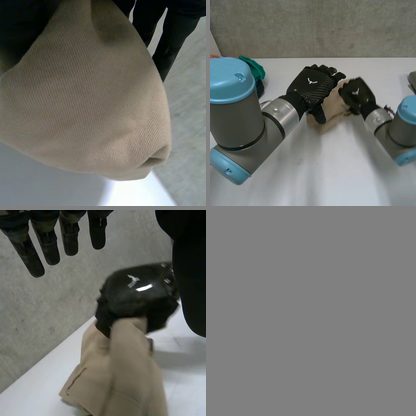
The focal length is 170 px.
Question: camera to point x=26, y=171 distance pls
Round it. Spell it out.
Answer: Fifteen centimetres.

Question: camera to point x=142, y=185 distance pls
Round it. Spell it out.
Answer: Thirty-seven centimetres.

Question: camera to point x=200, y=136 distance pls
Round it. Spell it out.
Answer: Fifty centimetres.

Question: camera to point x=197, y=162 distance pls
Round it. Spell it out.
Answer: Fifty centimetres.

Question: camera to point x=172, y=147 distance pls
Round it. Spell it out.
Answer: Fifty-three centimetres.

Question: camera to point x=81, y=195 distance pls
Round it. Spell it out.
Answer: Nineteen centimetres.

